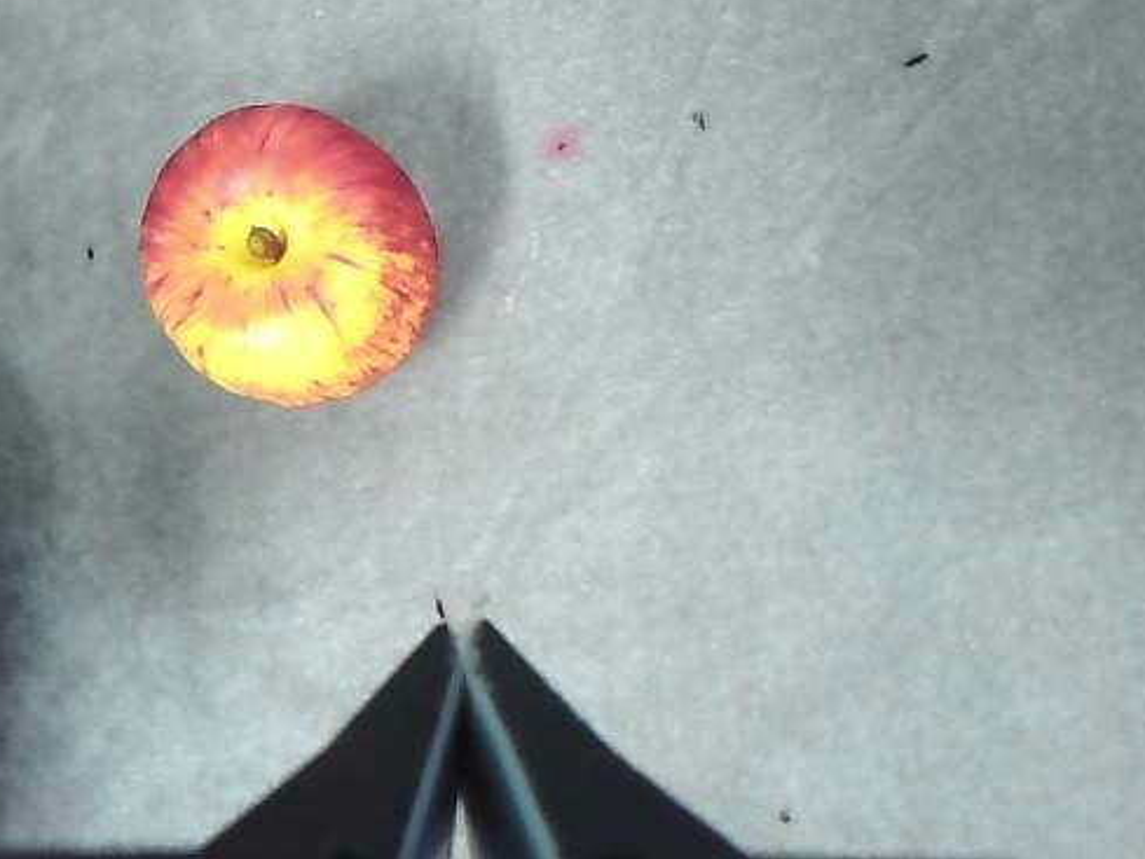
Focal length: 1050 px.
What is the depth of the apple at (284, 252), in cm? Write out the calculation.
Physical size ≈ 7.5 cm
Opposite edges: (194, 136), (381, 376)
Size in the image = √((381 - 194)² + (376 - 136)²) = 304 px
Distance from the camera = focal length × physical size / size in the image = 1050 × 7.5 / 304 = 25.9 cm
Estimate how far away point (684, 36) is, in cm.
28.4
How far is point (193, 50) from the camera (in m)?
0.339
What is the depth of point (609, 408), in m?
0.287
